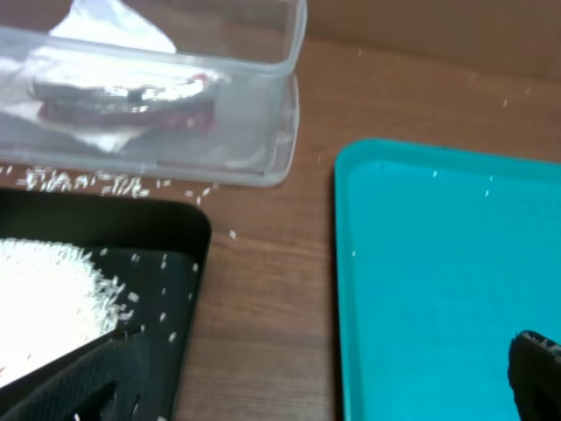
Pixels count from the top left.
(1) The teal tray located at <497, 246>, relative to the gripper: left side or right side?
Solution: Confirmed: right.
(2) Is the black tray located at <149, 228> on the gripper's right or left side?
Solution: My answer: left.
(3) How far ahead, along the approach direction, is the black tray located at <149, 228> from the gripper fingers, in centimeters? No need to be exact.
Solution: About 14 centimeters along the axis.
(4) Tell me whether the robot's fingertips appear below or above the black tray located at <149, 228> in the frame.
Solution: The robot's fingertips appear below the black tray located at <149, 228> in the frame.
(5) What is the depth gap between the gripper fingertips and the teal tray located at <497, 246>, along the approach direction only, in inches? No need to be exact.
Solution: 8 inches or so.
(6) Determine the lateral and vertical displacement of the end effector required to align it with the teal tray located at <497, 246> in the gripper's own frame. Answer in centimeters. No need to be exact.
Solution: Move the gripper 14 centimeters right and 9 centimeters down.
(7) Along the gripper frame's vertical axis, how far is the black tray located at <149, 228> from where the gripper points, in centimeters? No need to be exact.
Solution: It's 4 centimeters down.
